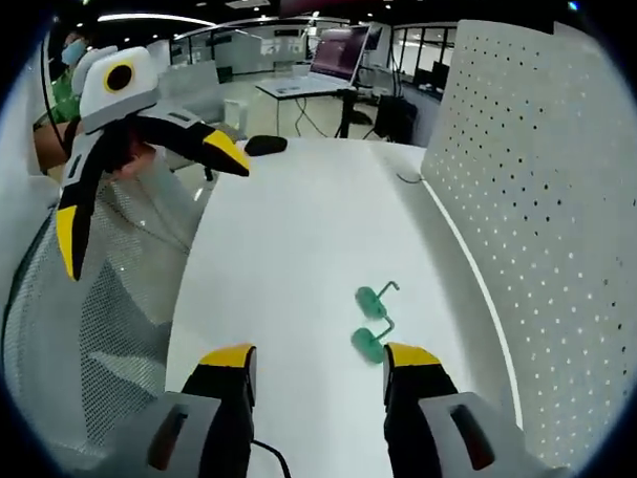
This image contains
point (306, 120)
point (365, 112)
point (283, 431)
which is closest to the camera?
point (283, 431)

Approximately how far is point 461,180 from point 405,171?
0.17 metres

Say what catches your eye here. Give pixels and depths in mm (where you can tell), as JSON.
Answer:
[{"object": "mounting plate", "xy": [547, 194]}, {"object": "dark mouse", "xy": [266, 146], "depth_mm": 456}, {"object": "monitor", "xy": [340, 51]}, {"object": "mesh chair", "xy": [96, 331]}]

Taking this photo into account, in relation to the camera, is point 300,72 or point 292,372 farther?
point 300,72

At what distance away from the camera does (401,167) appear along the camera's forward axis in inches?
18.49

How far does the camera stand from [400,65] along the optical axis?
409.9 cm

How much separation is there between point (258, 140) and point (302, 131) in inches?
88.28

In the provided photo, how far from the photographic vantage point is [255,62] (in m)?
4.35

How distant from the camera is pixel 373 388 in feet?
0.59

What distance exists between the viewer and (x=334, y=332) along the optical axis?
221 millimetres

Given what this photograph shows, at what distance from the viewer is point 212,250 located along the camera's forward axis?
0.933 ft

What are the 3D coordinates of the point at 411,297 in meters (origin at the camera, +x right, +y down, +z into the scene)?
(0.117, 0.072, 0.253)

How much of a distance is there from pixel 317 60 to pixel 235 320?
37.49 inches

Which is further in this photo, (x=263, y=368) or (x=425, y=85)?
(x=425, y=85)

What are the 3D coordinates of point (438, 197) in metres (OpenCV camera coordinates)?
(0.231, -0.081, 0.381)

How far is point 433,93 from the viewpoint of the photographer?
70.17 inches

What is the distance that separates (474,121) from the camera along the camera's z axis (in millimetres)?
244

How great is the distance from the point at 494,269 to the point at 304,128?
107.12 inches
